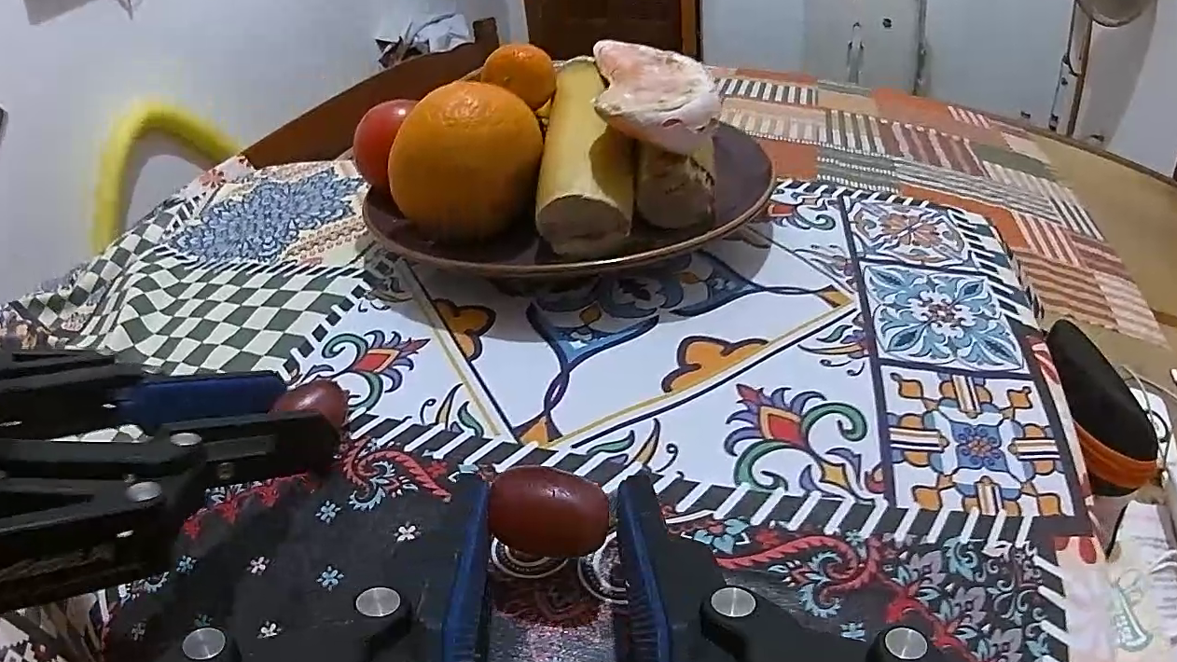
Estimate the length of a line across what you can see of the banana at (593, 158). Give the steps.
Physical size ≈ 3.6 cm
Edges: (542, 157), (634, 159)
Apparent size = sqrt((634 - 542)^2 + (159 - 157)^2) = 92 px
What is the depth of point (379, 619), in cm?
7.1
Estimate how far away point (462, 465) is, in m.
0.165
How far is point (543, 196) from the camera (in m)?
0.208
